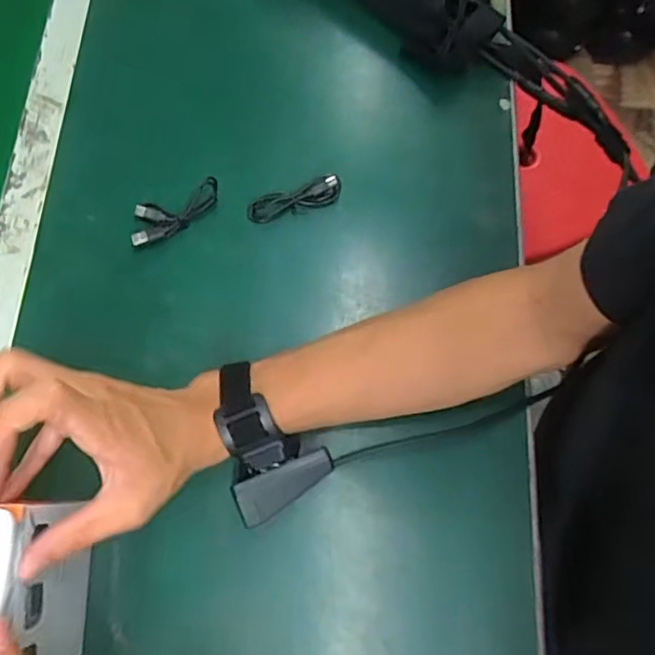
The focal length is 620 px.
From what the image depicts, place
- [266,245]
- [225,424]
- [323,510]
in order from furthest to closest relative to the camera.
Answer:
[266,245]
[323,510]
[225,424]

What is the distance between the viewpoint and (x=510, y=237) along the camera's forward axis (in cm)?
48.4

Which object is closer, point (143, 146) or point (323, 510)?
point (323, 510)

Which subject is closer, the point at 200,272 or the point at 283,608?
the point at 283,608

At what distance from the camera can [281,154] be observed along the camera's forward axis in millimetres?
504

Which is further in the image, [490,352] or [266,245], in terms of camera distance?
[266,245]

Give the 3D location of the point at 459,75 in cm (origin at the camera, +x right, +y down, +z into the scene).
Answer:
(11.2, -21.5, 51.6)

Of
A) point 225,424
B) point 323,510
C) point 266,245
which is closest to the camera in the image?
point 225,424

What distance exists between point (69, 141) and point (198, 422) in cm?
29.0

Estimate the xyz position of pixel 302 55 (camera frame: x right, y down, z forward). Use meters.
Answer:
(-0.022, -0.244, 0.534)

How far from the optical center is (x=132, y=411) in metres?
0.360

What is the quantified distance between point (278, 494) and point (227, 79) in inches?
13.99

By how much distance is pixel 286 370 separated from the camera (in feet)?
1.362

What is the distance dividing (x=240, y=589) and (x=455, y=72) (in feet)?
1.424

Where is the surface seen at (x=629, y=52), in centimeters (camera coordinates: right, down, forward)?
(51.2, -47.0, 105.2)

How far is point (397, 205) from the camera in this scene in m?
0.502

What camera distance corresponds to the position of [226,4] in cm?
53.2

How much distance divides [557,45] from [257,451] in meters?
0.937

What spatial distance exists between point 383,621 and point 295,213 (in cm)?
29.5

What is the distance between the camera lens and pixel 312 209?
1.627 ft

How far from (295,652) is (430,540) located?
0.373 ft

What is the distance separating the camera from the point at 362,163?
19.93 inches

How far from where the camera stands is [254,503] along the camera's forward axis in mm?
416
